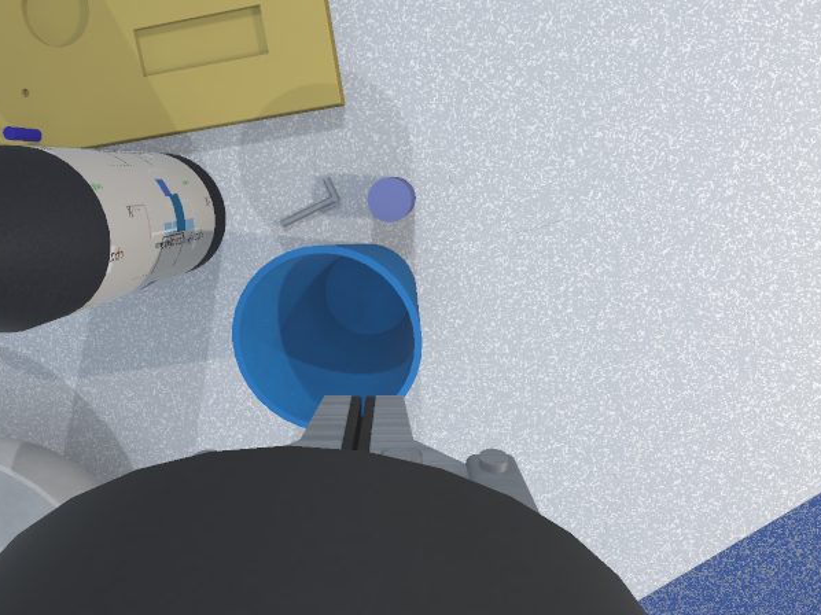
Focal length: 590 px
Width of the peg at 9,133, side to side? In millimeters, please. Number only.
7
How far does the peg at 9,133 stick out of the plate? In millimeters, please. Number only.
19
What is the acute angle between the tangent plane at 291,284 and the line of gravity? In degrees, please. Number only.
7
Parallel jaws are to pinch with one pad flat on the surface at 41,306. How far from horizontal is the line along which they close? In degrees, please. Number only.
30
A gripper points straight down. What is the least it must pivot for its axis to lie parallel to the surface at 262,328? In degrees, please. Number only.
7
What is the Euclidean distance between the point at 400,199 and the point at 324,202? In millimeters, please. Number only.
48
